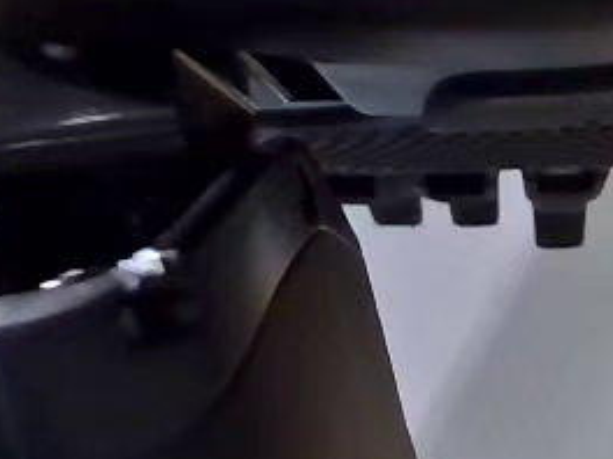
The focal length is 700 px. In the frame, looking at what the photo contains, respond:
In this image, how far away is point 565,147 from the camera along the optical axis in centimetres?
7.7

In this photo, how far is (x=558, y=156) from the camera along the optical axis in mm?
80

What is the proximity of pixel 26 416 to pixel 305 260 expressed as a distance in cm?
2.6

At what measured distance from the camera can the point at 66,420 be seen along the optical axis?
0.051 meters

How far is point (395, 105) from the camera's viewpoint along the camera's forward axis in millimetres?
71

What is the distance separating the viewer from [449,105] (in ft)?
0.222

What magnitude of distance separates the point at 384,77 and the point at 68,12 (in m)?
0.026

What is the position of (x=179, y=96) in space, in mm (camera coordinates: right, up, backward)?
(-10, 11, -63)

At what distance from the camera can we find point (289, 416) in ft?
0.199

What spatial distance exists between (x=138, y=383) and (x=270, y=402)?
1.2 cm

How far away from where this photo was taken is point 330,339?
0.222 feet

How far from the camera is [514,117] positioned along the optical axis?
0.223 feet

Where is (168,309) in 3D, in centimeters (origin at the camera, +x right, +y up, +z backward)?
(-1.0, -0.6, -5.3)

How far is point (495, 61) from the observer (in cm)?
5.9

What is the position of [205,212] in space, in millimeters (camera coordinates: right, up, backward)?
(-8, 1, -59)
